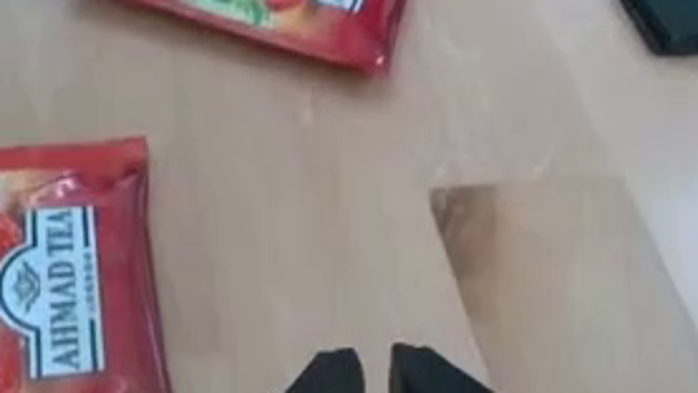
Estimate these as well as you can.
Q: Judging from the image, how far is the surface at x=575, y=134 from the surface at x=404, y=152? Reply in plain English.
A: My estimate is 0.042 m.
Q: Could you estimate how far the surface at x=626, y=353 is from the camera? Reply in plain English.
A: About 0.157 m from the camera.
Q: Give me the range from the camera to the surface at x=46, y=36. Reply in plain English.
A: Maybe 0.175 m.
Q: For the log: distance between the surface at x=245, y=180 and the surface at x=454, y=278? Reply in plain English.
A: 0.045 m
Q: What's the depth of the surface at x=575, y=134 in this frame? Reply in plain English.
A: Close to 0.190 m.
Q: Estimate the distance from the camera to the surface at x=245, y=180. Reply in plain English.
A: That's 0.163 m.
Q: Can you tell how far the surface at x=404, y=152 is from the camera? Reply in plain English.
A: That's 0.176 m.
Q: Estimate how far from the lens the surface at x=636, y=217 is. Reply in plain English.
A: Looks like 0.178 m.
